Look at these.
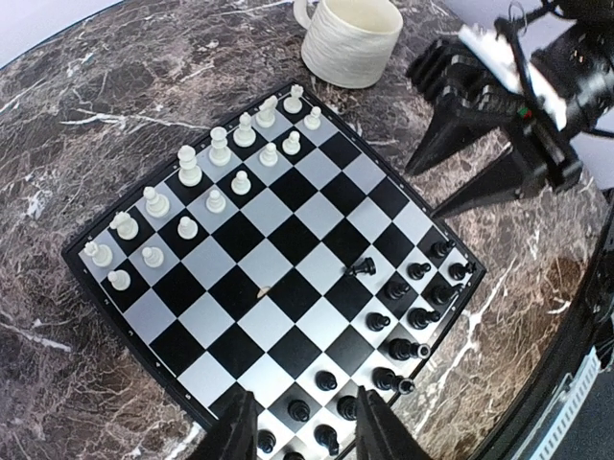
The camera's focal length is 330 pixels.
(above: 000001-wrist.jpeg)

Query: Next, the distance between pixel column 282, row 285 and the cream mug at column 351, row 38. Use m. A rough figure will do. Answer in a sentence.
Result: A string stretched from pixel column 282, row 285 to the cream mug at column 351, row 38 would measure 0.24m.
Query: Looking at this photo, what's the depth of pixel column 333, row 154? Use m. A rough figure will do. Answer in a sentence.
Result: Measured from the camera, pixel column 333, row 154 is 0.30m away.
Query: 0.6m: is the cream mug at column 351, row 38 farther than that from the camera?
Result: No.
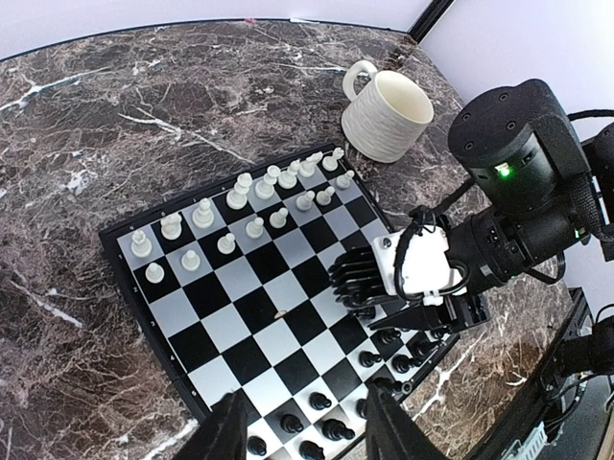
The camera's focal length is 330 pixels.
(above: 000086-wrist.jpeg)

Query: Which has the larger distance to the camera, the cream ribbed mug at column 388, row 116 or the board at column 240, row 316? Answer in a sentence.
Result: Of the cream ribbed mug at column 388, row 116 and the board at column 240, row 316, the one farther from the camera is the cream ribbed mug.
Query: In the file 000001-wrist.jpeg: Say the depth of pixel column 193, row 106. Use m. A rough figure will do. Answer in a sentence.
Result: Pixel column 193, row 106 lies at roughly 0.31m from the camera.
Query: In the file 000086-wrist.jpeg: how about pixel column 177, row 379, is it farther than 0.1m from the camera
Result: Yes.
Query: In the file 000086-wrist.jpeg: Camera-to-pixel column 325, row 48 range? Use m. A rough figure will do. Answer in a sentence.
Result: Pixel column 325, row 48 sits 0.50m from the camera.
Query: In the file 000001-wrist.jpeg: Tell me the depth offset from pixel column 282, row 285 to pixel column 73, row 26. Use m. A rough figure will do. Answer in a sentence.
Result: From the viewpoint, pixel column 73, row 26 is farther than pixel column 282, row 285 by approximately 0.06m.
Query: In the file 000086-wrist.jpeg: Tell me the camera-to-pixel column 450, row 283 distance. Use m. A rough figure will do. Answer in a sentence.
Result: Along the camera's viewing axis, pixel column 450, row 283 is 0.21m out.
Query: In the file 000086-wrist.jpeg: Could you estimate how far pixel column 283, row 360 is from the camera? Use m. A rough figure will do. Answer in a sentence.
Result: The camera sees pixel column 283, row 360 at a depth of 0.27m.
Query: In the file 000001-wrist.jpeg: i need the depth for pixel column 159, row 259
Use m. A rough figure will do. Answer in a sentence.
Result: Pixel column 159, row 259 lies at roughly 0.24m from the camera.
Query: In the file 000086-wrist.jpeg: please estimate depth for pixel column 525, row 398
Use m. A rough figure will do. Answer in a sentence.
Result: Pixel column 525, row 398 lies at roughly 0.37m from the camera.
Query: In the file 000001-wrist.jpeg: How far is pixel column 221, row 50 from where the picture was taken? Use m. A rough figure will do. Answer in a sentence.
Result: Pixel column 221, row 50 has a depth from the camera of 0.34m.
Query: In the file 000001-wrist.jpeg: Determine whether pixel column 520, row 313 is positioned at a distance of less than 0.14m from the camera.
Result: No.
